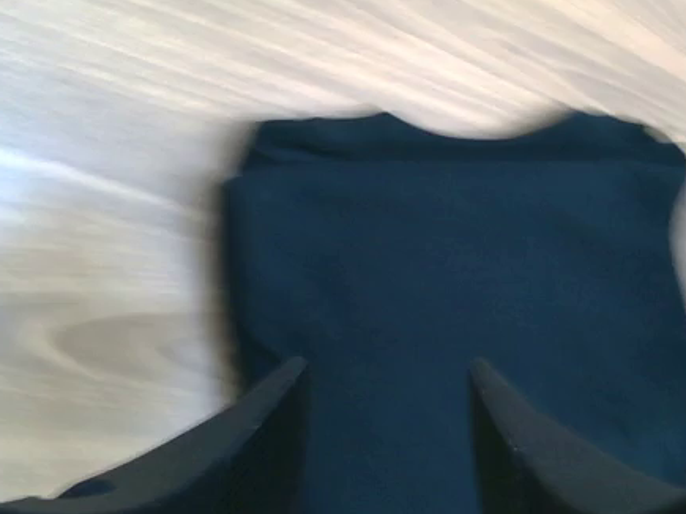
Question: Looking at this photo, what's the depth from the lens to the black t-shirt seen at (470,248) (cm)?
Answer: 29.1 cm

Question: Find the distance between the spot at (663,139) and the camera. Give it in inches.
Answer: 14.0 in

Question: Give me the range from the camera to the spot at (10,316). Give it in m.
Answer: 0.213 m

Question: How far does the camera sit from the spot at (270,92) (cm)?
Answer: 25.0 cm

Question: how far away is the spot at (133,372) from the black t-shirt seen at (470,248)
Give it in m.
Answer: 0.156 m

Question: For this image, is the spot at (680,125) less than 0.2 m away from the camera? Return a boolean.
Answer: false

